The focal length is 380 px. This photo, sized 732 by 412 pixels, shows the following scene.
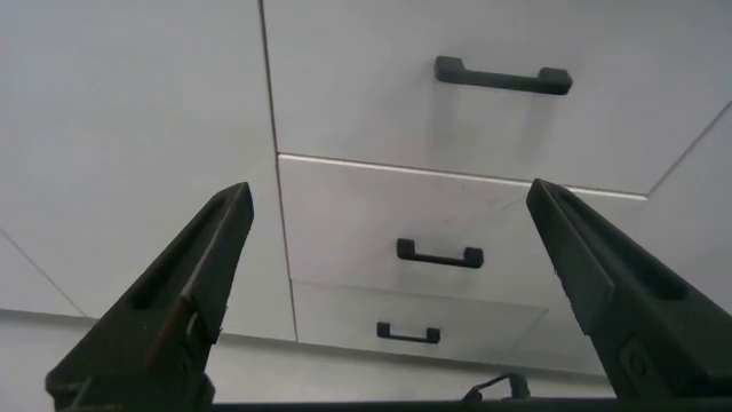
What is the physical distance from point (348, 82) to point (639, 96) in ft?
0.793

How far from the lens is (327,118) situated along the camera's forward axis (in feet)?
1.105

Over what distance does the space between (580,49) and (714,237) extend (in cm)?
32.1

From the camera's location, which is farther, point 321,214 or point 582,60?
point 321,214

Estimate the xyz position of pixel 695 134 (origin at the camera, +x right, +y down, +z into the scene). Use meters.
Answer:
(0.297, -0.068, 0.326)

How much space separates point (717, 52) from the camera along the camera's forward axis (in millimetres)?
274

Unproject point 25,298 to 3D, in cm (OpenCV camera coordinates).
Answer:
(-59.1, 15.4, 64.5)

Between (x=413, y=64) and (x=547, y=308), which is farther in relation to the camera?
(x=547, y=308)

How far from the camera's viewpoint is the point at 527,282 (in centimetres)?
50.5

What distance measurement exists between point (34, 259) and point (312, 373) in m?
0.501

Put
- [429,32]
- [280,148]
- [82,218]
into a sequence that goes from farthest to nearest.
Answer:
1. [82,218]
2. [280,148]
3. [429,32]

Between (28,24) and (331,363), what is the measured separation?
26.89 inches

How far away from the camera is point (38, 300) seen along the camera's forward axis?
0.648 metres

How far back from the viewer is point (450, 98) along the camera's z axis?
1.033 ft

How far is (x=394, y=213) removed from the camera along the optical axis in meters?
0.421

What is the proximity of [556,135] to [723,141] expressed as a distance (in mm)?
150

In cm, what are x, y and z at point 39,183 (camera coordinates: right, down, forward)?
(-37.2, -3.1, 42.3)

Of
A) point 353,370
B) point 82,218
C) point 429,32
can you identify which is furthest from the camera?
point 353,370

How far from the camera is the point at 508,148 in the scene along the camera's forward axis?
0.347 meters

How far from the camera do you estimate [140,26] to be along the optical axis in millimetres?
285

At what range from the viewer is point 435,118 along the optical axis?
0.330m

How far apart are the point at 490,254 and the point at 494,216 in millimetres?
70
